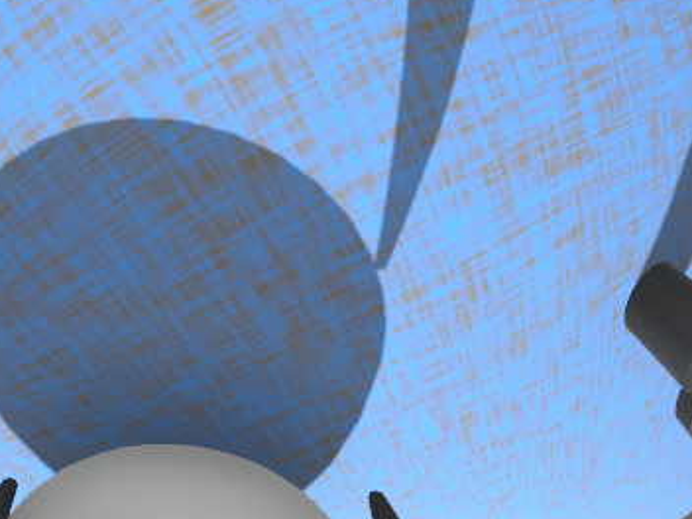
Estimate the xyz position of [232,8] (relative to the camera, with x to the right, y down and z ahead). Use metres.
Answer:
(-0.023, -0.059, 0.092)

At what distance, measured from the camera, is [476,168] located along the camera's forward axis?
123 mm

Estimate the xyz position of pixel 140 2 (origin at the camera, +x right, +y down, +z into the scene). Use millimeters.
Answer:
(-44, -61, 86)

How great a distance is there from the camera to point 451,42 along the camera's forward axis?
0.106 m

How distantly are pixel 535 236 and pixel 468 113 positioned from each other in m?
0.047

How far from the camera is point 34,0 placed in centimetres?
7.8

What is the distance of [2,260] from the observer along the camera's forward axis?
10.4 centimetres

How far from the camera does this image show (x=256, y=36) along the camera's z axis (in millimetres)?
96

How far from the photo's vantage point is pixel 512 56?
111 mm

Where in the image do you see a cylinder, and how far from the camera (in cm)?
(681, 325), 13.4 cm

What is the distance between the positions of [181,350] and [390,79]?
9.8 cm

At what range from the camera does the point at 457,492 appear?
0.196 meters

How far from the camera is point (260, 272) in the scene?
0.124 meters

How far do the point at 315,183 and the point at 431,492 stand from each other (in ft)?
0.511
